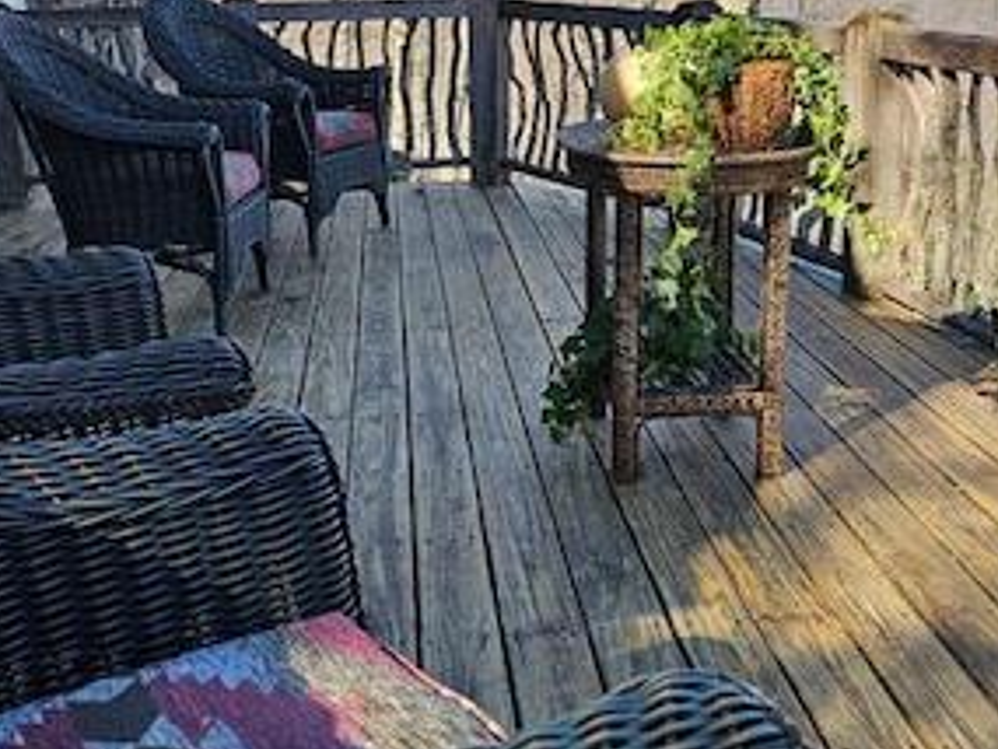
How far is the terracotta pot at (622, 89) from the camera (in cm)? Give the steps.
Edges: (620, 51), (620, 120)
Physical span ≈ 14.4 cm
Span in pixels = 120 - 51 = 69 px
Focal length ≈ 1310 px
Depth = focal length * physical span / span in pixels = 1310 * 14.4 / 69 = 273.4 cm
